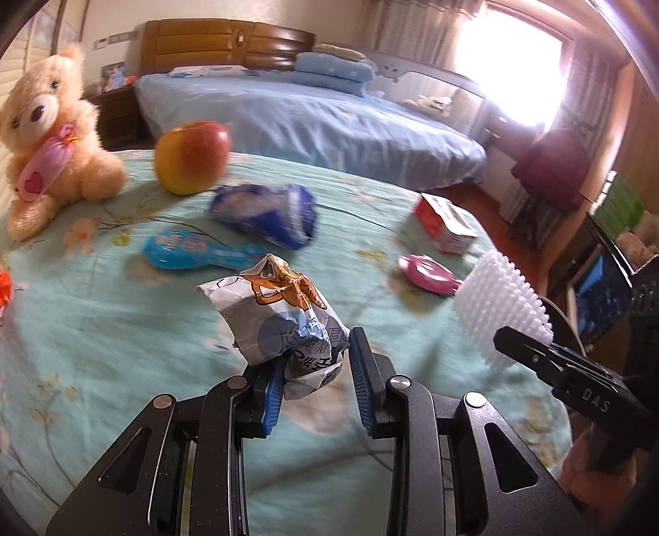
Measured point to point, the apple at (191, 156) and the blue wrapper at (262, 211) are eleven centimetres apart.
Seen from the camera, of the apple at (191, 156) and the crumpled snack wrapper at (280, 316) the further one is the apple.
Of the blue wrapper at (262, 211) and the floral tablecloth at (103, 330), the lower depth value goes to the floral tablecloth.
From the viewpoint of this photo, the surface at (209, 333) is fifteen centimetres away.
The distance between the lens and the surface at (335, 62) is one hundred twenty-three centimetres.
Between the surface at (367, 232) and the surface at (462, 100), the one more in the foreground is the surface at (367, 232).
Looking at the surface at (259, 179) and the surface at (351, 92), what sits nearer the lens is the surface at (259, 179).
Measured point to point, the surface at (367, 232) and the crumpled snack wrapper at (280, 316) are twenty-one centimetres apart.
